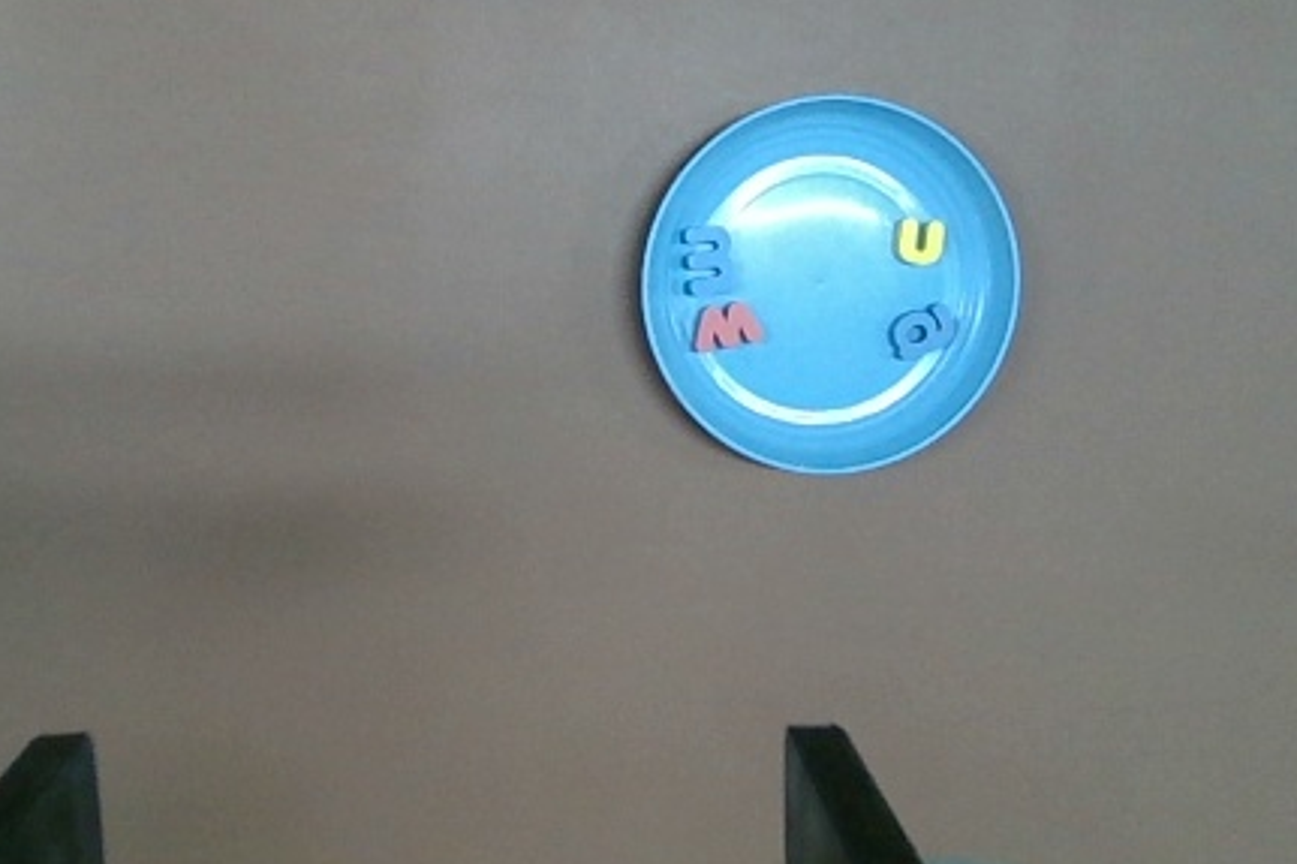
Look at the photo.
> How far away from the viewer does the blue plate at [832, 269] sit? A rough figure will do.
Maybe 62 cm.
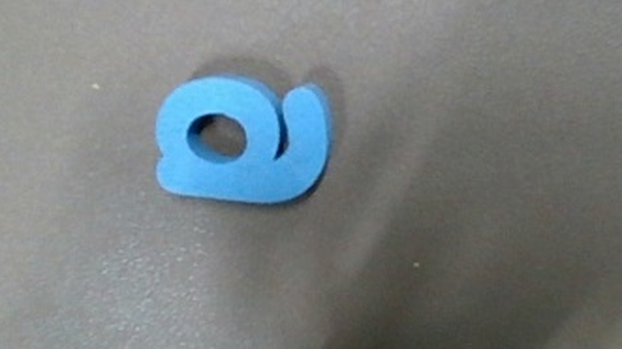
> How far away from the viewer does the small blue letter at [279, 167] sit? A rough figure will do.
Maybe 14 cm.
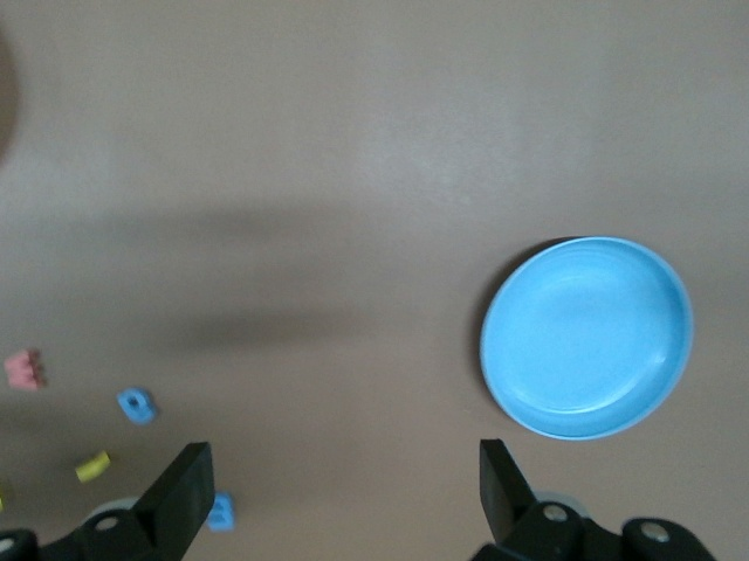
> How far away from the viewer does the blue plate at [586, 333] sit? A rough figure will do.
Maybe 44 cm.
